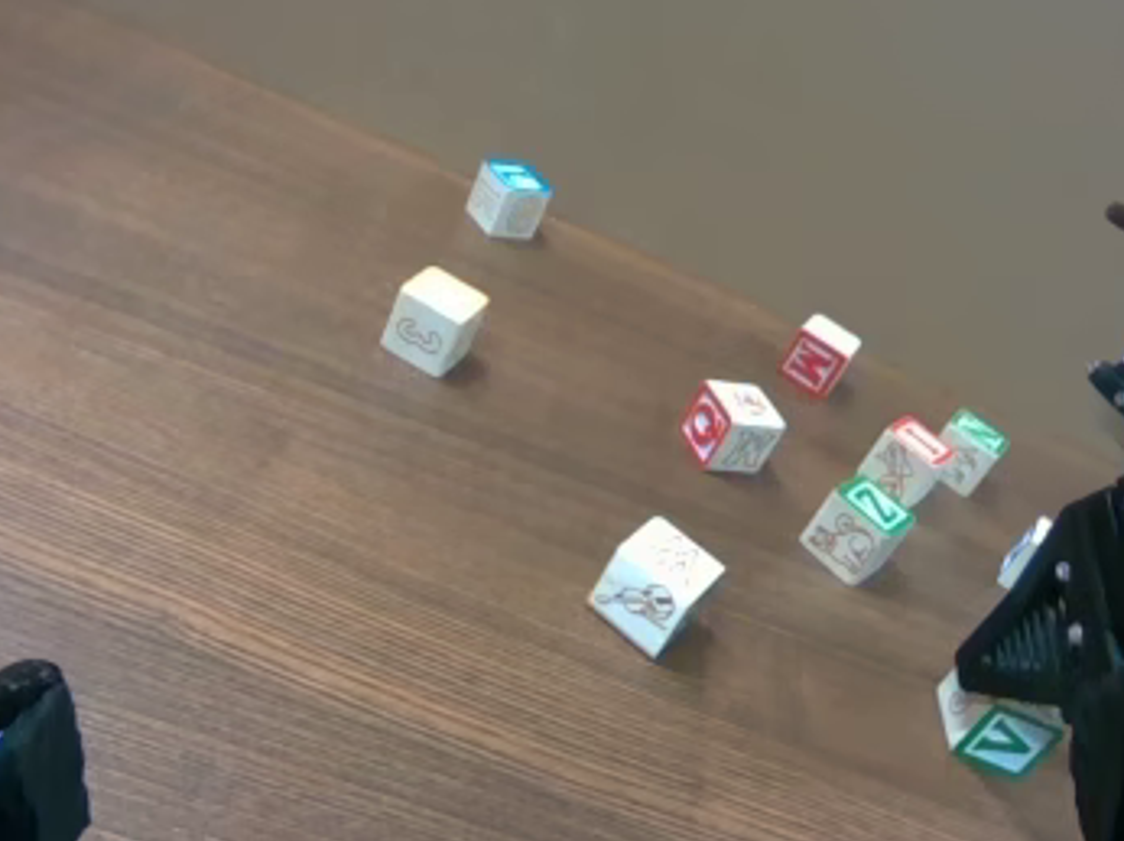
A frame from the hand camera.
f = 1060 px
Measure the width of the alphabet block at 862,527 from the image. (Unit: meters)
0.034 m
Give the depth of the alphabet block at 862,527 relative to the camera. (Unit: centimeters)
43.1 cm
